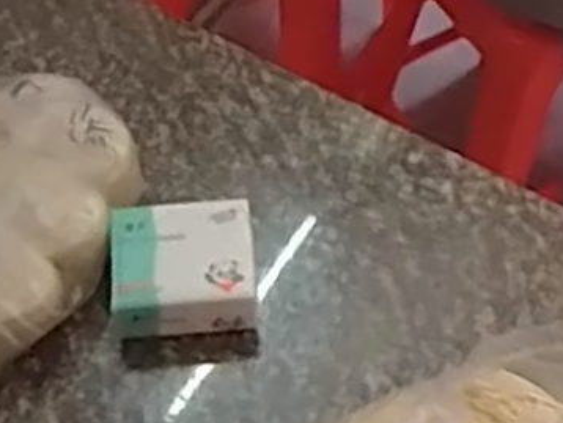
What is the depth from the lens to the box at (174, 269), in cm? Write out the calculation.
Opposite edges: (109, 270), (255, 269)
Real size across the view ≈ 11.5 cm
Size in the image = √((255 − 109)² + (270 − 269)²) = 146 px
Focal length ≈ 1090 px
Depth = focal length × real size / size in the image = 1090 × 11.5 / 146 = 85.9 cm
